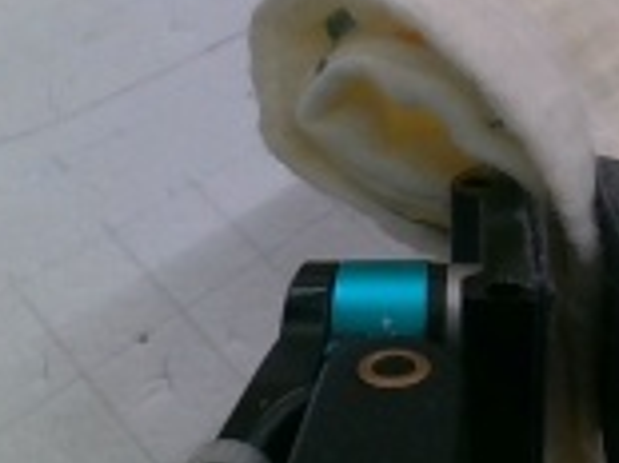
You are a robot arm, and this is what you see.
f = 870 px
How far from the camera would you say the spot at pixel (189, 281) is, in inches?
Around 6.9 in
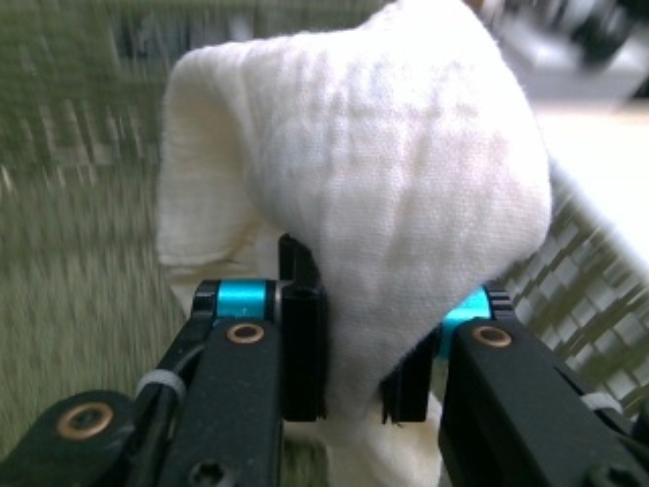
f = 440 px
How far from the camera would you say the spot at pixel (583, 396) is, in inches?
Around 2.5 in
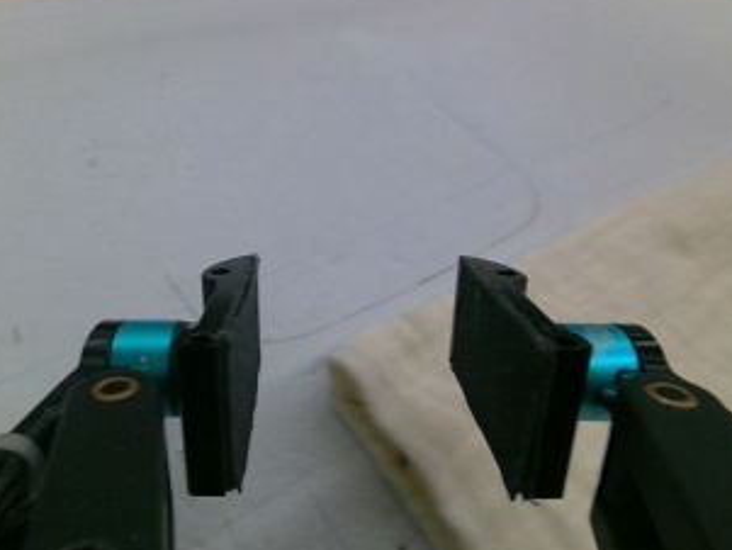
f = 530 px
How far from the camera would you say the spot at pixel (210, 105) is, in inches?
Around 8.2 in
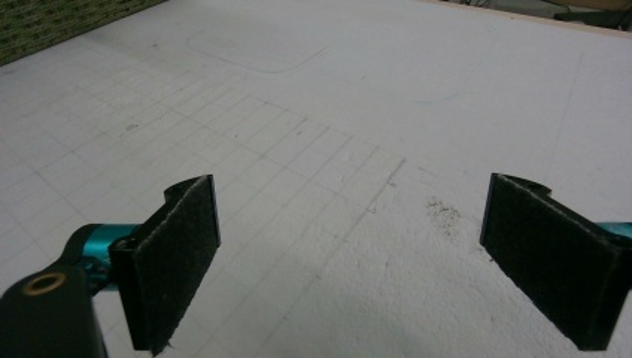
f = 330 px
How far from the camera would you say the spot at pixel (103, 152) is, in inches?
Around 8.8 in
